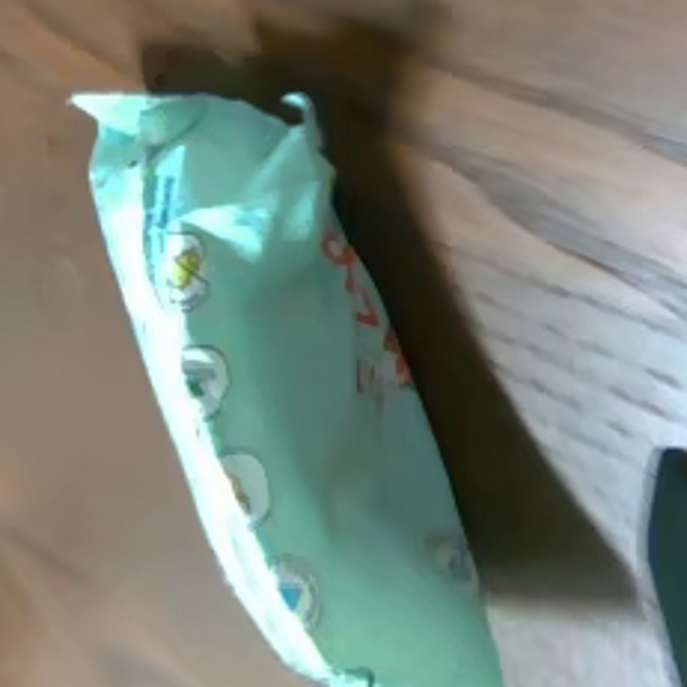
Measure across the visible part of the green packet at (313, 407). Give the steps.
Physical span ≈ 4.3 cm
Endpoints: (180, 456), (407, 373)
Span in pixels = √((407 - 180)² + (456 - 373)²) = 242 px
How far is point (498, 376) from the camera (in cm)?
16.1
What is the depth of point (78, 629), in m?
0.351
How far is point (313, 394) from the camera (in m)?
0.158
